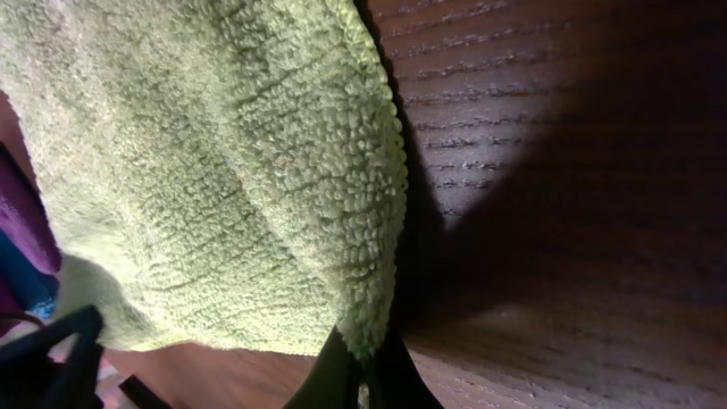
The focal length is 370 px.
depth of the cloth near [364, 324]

7.5 centimetres

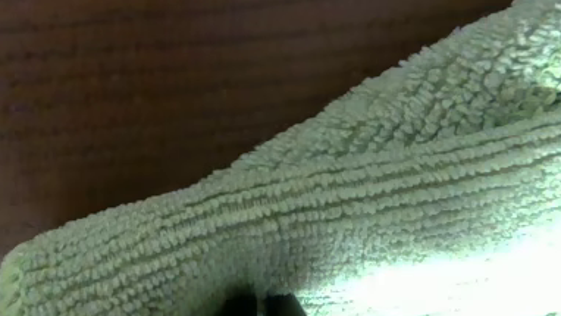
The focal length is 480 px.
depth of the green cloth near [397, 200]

7.4 centimetres

